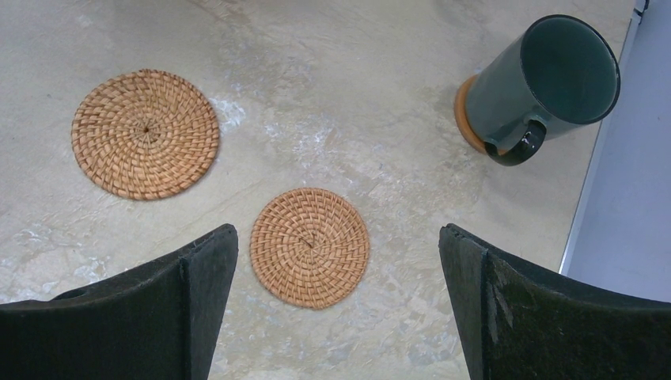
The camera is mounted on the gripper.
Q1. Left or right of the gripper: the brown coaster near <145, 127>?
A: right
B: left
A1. B

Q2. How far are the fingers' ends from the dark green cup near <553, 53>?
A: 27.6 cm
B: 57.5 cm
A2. A

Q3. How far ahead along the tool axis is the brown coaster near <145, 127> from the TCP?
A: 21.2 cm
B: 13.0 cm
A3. B

